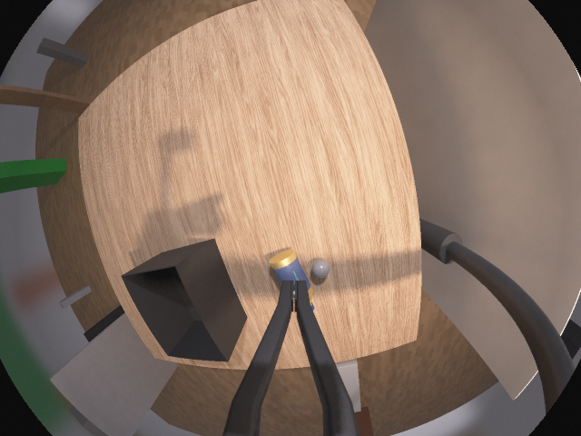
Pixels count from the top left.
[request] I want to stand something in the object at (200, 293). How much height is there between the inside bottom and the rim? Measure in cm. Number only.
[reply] 17
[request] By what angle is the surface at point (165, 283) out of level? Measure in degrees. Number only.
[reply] 90
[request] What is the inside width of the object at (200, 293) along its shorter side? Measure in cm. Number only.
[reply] 20
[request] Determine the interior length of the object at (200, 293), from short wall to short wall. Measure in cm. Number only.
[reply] 25
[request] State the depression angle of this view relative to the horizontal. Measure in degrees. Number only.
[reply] 78
